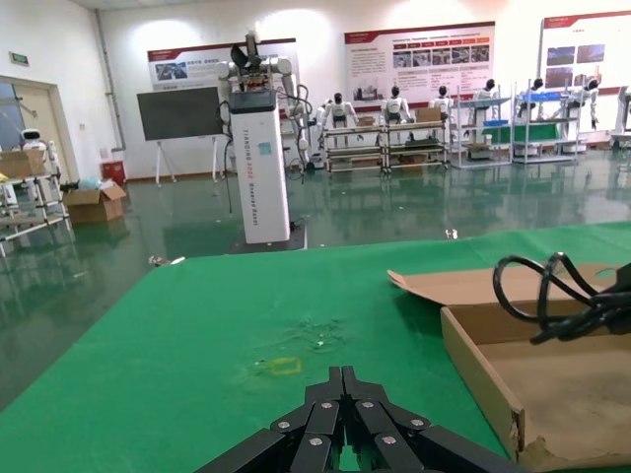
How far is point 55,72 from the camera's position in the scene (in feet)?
18.245

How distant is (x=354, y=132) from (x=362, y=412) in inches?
227.98

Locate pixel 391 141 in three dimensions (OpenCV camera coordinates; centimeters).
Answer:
(118.3, -139.4, 578.5)

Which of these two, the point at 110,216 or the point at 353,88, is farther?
the point at 353,88

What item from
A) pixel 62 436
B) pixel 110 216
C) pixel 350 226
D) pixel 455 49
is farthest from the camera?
pixel 455 49

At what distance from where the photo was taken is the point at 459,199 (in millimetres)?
4089

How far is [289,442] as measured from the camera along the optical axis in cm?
11.9

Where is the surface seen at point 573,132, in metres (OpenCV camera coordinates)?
(3.911, -1.533, 5.745)

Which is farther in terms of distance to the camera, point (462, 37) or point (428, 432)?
point (462, 37)

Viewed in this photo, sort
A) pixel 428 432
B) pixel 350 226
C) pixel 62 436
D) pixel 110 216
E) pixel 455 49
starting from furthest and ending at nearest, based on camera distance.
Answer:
1. pixel 455 49
2. pixel 110 216
3. pixel 350 226
4. pixel 62 436
5. pixel 428 432

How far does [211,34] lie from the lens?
6156 millimetres

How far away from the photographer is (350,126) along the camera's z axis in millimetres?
5827

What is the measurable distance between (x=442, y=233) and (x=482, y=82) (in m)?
4.223

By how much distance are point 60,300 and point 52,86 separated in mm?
4313

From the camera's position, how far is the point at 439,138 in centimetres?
582.1

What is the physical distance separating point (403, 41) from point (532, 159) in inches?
106.04

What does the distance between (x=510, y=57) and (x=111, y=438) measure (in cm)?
729.0

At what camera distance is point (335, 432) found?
0.125 meters

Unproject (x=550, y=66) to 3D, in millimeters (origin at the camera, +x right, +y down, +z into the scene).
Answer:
(3768, -2665, 6061)

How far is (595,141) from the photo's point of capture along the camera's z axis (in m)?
6.116

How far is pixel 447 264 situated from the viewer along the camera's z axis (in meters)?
0.738

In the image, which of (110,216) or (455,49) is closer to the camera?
(110,216)

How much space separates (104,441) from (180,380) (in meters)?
0.101
